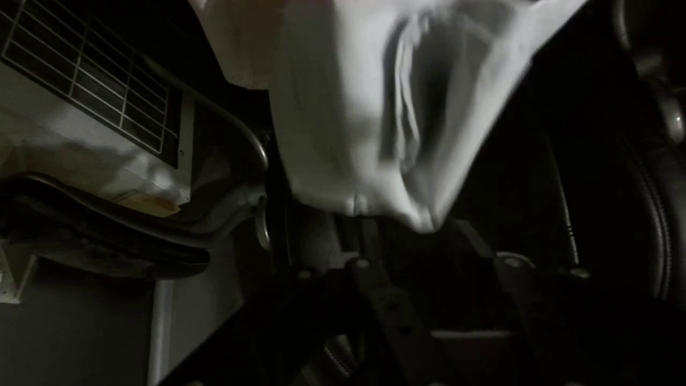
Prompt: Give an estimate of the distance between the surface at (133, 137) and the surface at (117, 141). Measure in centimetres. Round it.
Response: 3 centimetres

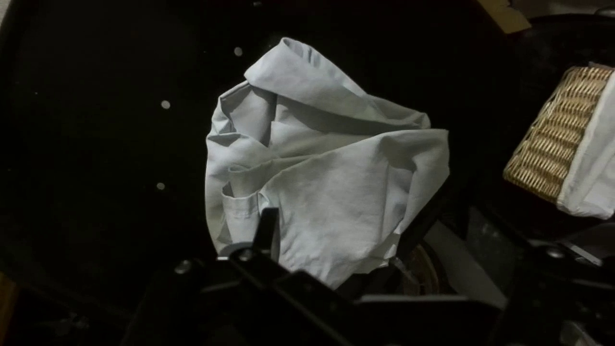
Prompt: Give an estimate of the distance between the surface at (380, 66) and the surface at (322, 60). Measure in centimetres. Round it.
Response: 5 centimetres

